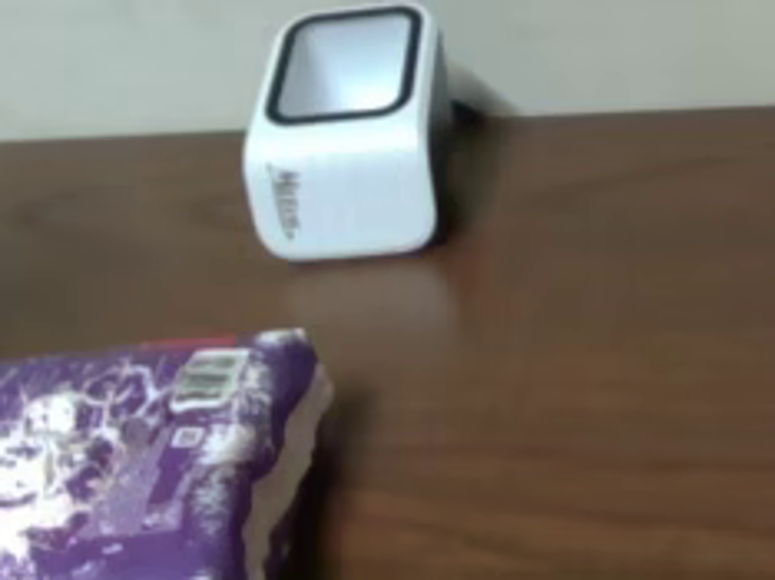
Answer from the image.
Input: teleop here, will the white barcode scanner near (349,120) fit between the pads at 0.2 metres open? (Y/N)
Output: Y.
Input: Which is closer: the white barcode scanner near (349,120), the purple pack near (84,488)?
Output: The purple pack.
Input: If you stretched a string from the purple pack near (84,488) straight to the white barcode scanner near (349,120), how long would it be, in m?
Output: Around 0.237 metres.
